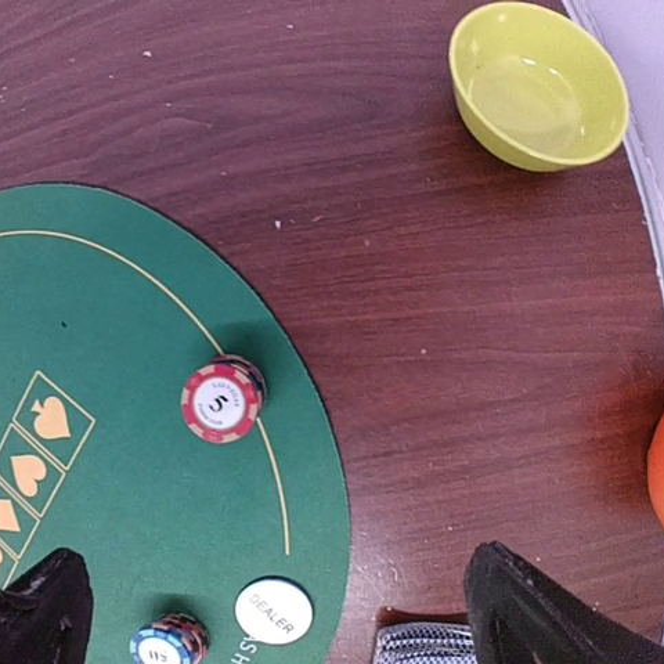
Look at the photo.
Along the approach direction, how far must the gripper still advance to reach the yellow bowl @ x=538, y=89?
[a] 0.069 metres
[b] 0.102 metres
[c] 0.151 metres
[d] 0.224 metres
[d]
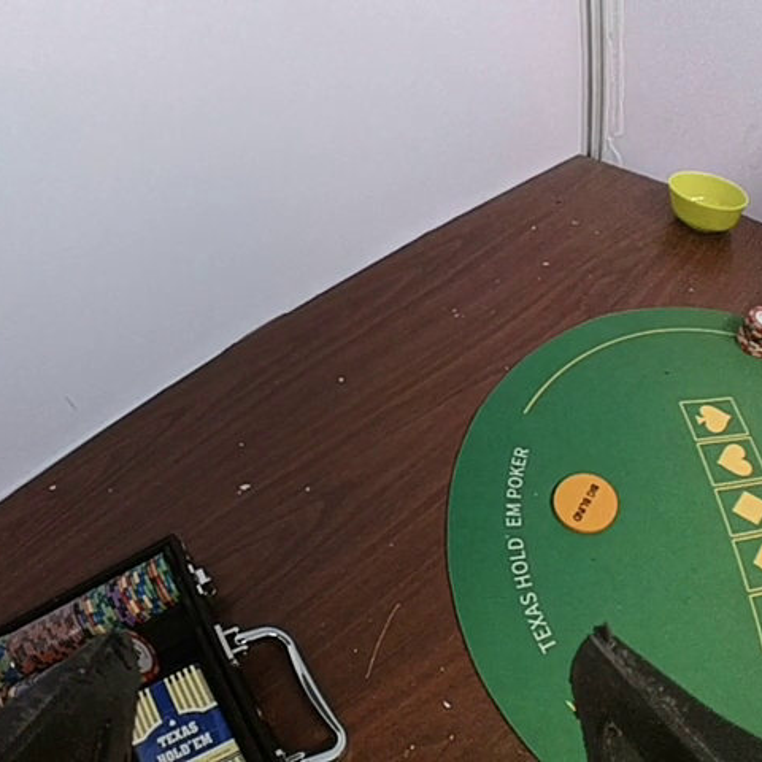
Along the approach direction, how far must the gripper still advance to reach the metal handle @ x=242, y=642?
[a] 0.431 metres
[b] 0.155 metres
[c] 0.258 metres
[b]
